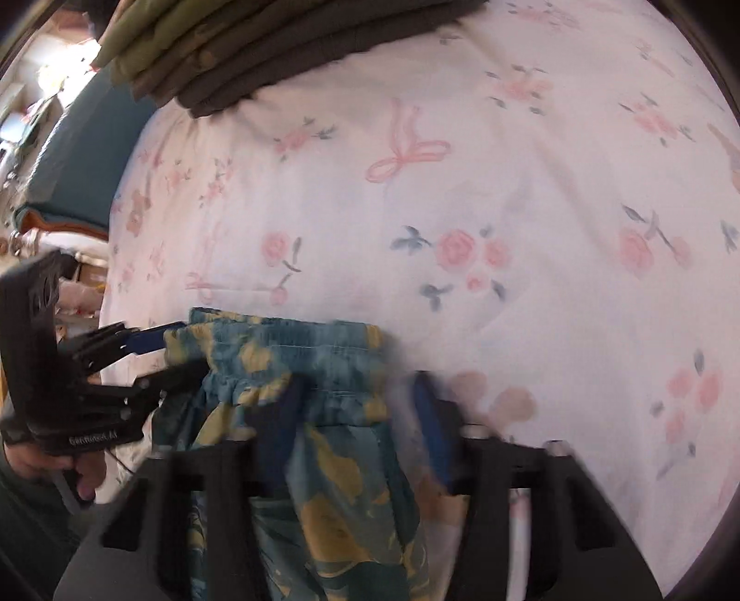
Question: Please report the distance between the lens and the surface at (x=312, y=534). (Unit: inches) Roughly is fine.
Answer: 3

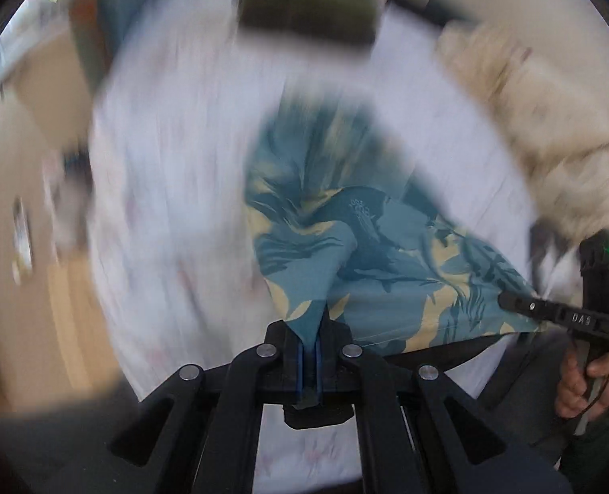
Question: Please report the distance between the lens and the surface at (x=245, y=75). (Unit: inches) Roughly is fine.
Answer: 9

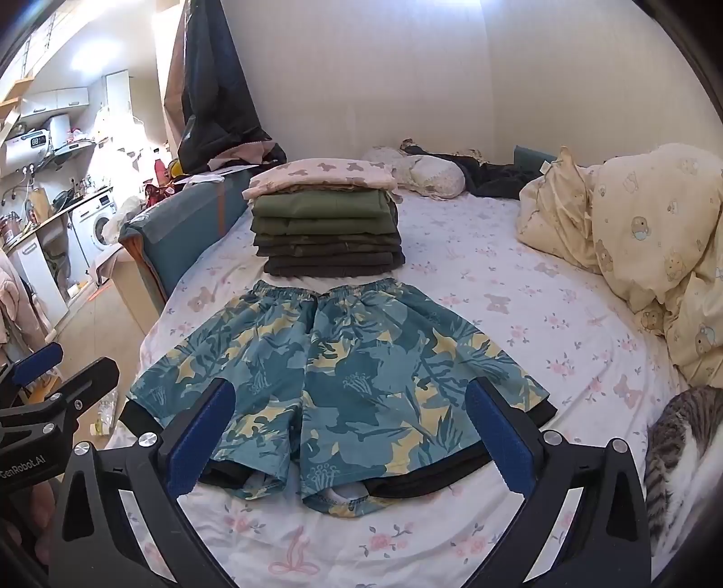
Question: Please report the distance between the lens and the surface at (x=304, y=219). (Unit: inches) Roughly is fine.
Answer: 21

